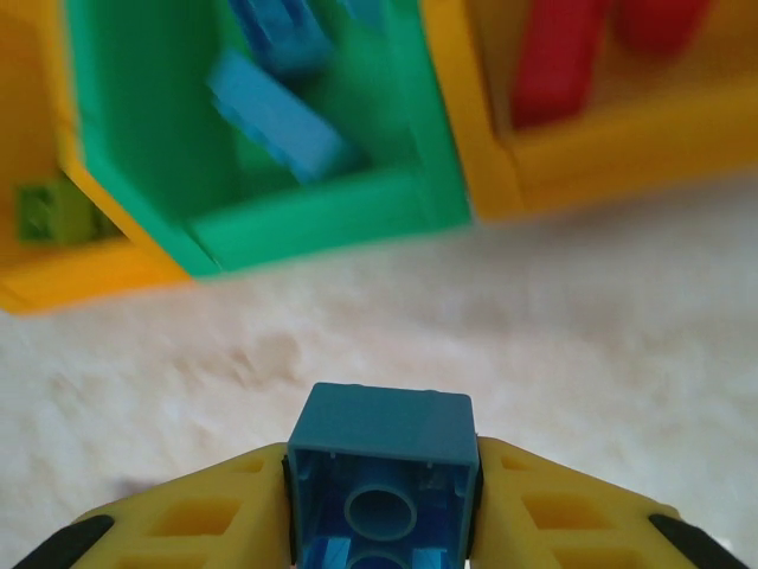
Sliding the blue square lego seen at <385, 459> over to the small blue brick seen at <272, 117> would move it in the image in this vertical direction: up.
depth from camera, the blue square lego seen at <385, 459> vs the small blue brick seen at <272, 117>: closer
